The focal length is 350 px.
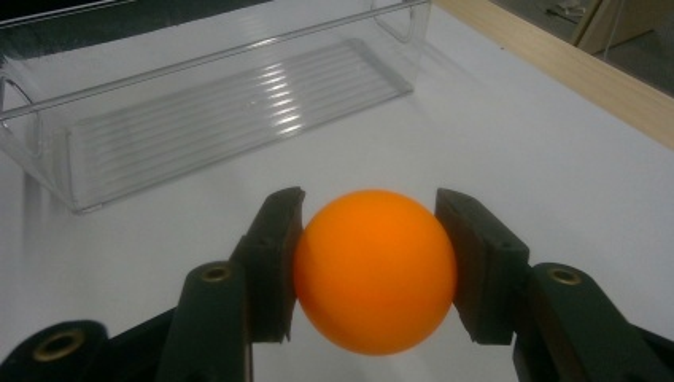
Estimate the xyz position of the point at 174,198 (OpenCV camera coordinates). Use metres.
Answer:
(-0.100, 0.005, 0.213)

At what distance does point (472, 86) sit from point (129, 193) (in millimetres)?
263

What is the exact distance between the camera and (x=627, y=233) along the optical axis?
0.194 m

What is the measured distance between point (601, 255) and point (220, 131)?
0.248 m

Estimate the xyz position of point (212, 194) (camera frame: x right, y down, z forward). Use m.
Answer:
(-0.077, 0.003, 0.215)

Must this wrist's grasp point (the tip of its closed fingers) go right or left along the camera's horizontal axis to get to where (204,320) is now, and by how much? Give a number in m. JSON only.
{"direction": "left", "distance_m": 0.030}

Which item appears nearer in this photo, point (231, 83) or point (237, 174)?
point (237, 174)

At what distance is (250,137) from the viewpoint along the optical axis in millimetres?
243

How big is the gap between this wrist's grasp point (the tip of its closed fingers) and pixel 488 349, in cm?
10.2

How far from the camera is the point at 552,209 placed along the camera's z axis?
0.205 m

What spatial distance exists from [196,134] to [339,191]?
11.4cm

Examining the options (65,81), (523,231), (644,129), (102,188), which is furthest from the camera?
(644,129)

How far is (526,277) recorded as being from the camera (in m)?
0.069

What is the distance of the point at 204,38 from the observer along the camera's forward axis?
1.079 ft

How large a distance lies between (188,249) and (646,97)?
388 millimetres

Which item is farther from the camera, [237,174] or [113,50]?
[113,50]

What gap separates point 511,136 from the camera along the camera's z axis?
24.3cm

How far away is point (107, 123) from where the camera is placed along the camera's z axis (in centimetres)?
25.4

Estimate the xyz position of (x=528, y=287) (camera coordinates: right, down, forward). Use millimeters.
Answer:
(38, 19, 68)

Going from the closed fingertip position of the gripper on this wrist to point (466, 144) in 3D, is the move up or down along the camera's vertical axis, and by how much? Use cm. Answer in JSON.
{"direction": "up", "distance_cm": 3.9}

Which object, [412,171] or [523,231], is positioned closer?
[523,231]

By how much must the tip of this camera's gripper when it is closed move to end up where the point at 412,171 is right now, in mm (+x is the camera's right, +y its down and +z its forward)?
(41, -19, 112)

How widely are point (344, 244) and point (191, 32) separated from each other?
0.341 metres

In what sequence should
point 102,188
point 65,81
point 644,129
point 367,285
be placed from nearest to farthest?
point 367,285 < point 102,188 < point 65,81 < point 644,129

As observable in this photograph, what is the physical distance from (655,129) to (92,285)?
407 mm

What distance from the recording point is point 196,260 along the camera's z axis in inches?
7.39

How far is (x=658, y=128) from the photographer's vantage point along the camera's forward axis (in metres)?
0.277
